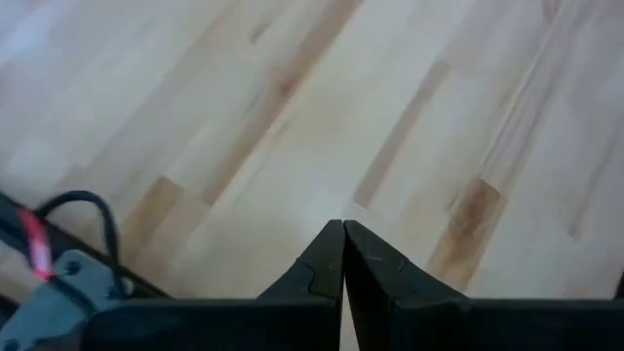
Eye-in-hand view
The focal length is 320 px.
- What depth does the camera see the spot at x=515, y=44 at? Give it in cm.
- 34.0 cm
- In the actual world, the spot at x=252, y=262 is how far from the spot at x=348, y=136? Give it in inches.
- 5.4 in
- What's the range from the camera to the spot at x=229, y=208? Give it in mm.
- 257 mm
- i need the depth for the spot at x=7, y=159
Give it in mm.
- 228 mm
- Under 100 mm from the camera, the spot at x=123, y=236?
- No
